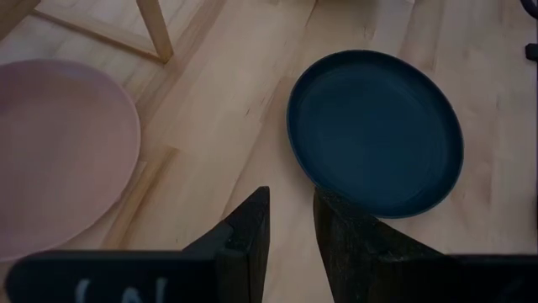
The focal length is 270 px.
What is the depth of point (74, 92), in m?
0.291
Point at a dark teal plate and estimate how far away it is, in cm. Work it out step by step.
Pixel: (376, 139)
Opposite edges: (293, 88), (458, 174)
Size in pixels = √((458 - 293)² + (174 - 88)²) = 186 px
Physical size ≈ 19.8 cm
Depth = focal length · physical size / size in pixels = 270 · 19.8 / 186 = 28.7 cm
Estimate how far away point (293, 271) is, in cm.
26.2
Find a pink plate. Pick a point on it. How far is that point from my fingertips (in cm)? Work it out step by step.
Where the fingertips would meet: at (296, 202), depth ≈ 11.0 cm
Pink plate: at (70, 124), depth ≈ 28.3 cm
Forward = object depth - fingertip depth = 28.3 - 11.0 = 17.3 cm
Right of the fingertips ≈ -22.1 cm
Down from the fingertips ≈ -5.0 cm
Straight-line distance = √(forward² + right² + down²) = √(17.3² + (-22.1)² + (-5.0)²) = 28.5 cm
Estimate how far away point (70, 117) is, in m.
0.286
